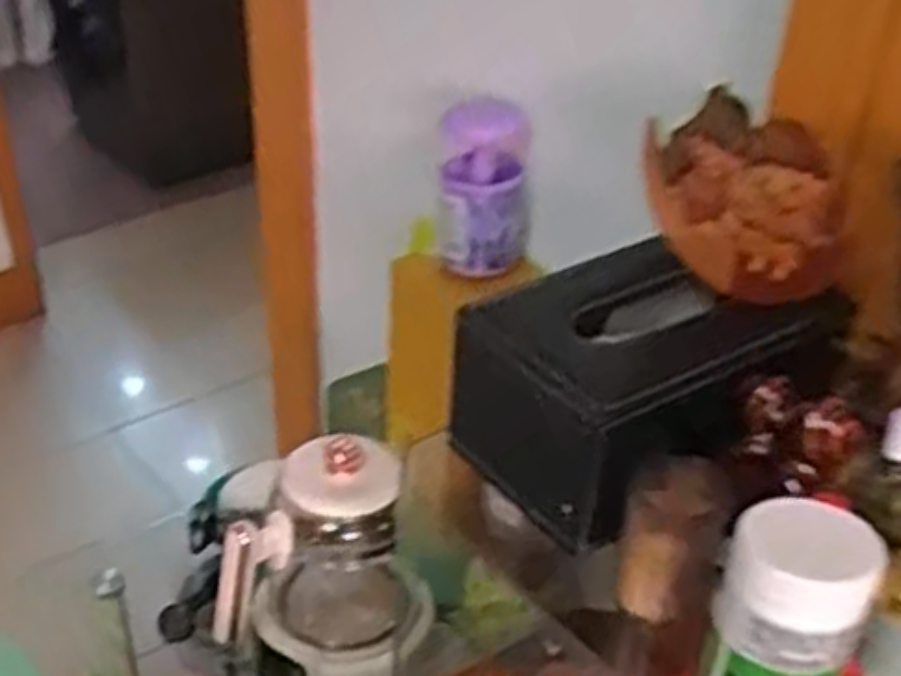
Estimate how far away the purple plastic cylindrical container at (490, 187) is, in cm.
102.1
